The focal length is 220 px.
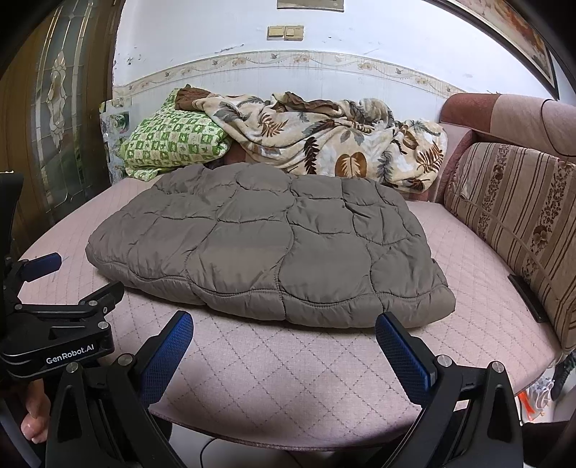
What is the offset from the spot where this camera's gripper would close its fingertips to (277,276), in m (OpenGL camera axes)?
(-0.008, 0.009, -0.089)

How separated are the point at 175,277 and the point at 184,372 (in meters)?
0.106

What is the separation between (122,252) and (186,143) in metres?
0.583

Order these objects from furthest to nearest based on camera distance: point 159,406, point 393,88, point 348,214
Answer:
point 393,88 → point 348,214 → point 159,406

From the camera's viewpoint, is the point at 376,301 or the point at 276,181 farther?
the point at 276,181

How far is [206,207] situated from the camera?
295 mm

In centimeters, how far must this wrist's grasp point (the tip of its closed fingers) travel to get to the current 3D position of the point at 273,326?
13.6

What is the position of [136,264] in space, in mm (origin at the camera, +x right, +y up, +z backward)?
(-182, -19, -228)

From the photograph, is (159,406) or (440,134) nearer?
(159,406)

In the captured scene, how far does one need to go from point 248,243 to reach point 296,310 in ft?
0.285

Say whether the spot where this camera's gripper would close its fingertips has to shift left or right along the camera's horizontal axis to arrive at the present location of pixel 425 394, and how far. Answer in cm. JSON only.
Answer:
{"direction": "right", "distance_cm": 4.9}

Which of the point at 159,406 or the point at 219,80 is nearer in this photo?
the point at 159,406

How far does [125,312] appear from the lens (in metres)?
0.242

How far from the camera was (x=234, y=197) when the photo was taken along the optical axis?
316 mm

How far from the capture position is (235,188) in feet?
1.122

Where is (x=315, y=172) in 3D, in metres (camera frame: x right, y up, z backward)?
(0.107, 0.262, -0.727)

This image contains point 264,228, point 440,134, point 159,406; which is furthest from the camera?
point 440,134

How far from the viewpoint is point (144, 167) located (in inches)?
29.84

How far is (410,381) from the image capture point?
0.216 ft

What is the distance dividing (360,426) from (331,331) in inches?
4.76

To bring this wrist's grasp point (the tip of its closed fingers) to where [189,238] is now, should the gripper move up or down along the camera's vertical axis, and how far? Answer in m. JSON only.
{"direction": "up", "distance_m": 0.048}

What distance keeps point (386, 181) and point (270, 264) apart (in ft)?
2.041

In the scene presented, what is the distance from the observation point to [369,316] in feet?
0.671

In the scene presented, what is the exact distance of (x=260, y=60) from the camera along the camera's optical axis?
76.8 cm

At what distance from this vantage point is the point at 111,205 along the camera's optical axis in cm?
55.9

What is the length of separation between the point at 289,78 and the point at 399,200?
851mm

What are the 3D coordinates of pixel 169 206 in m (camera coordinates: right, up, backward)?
(-0.180, 0.066, -0.309)
